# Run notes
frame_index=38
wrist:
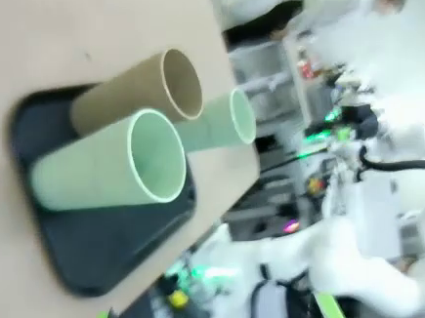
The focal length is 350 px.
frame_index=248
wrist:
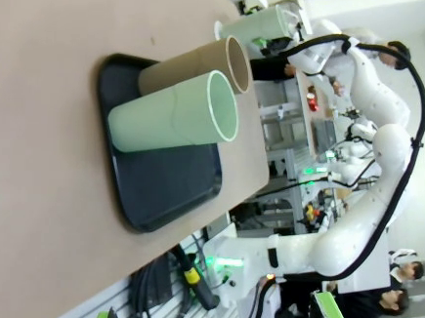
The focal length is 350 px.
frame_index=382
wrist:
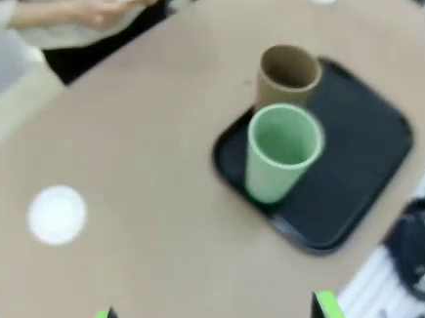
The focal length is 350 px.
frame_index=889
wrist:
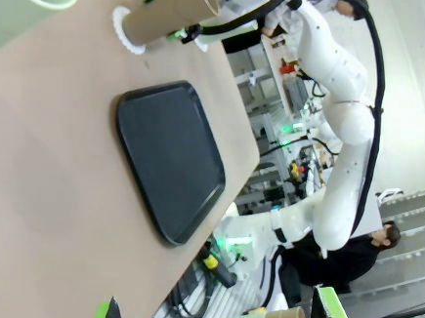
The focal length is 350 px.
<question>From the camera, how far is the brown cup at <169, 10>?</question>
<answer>0.555 m</answer>
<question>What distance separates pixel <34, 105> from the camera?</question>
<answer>0.371 m</answer>
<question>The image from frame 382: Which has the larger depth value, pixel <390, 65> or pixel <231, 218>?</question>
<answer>pixel <390, 65></answer>
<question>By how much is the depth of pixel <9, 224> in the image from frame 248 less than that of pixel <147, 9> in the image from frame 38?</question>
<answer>0.350 m</answer>
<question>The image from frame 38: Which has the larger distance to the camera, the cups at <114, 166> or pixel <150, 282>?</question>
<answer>pixel <150, 282></answer>
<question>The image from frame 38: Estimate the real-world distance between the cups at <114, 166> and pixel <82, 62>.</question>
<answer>0.255 m</answer>
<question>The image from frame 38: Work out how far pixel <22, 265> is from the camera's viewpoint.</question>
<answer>0.328 m</answer>
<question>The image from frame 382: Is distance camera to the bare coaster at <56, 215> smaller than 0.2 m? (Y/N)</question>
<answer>N</answer>
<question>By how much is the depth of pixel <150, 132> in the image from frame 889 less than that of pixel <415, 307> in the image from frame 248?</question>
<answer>2.955 m</answer>
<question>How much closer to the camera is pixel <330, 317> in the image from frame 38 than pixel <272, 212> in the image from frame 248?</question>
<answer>2.680 m</answer>
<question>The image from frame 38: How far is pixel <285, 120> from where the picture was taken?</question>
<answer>2.427 m</answer>
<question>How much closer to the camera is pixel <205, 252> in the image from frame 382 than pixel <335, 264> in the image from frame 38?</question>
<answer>0.222 m</answer>
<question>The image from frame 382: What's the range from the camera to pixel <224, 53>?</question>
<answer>0.679 m</answer>
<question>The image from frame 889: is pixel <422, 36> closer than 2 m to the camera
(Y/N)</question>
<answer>N</answer>
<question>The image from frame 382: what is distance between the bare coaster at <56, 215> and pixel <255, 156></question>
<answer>0.337 m</answer>
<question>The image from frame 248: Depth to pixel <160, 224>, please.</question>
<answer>0.520 m</answer>
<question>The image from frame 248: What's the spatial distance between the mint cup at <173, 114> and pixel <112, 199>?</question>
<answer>0.144 m</answer>
